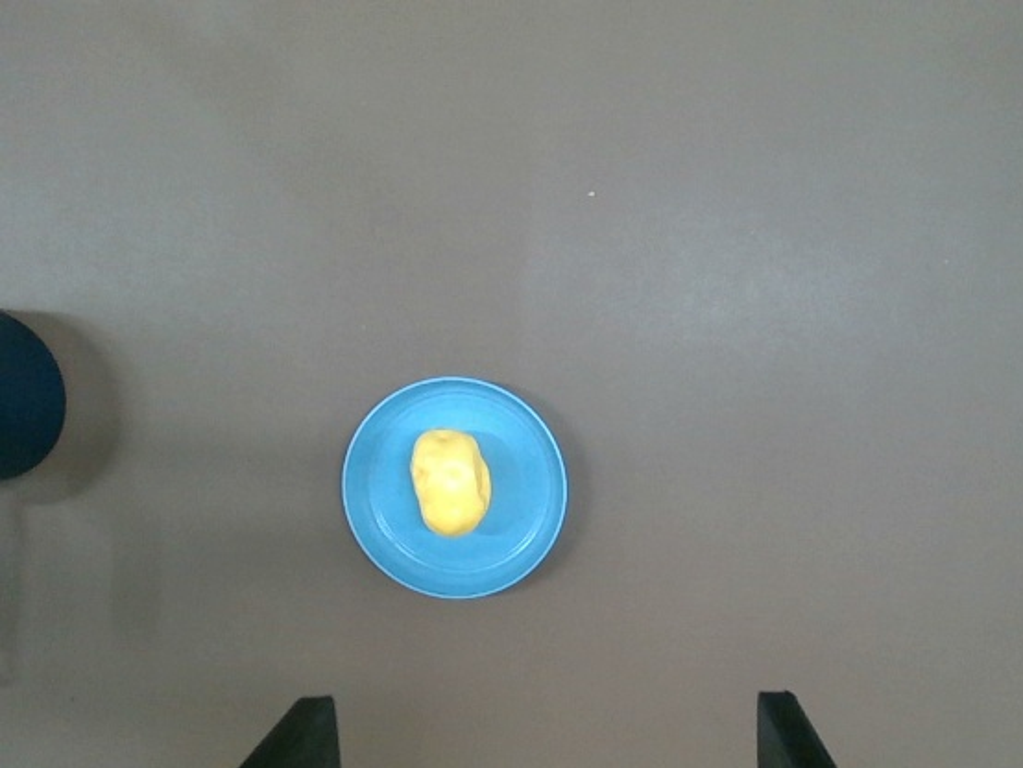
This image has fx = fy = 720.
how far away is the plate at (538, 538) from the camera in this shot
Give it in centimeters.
I'd estimate 64.2 centimeters.

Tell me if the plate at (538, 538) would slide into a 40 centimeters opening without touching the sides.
Yes

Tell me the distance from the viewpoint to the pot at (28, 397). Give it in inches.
23.2 inches or so.

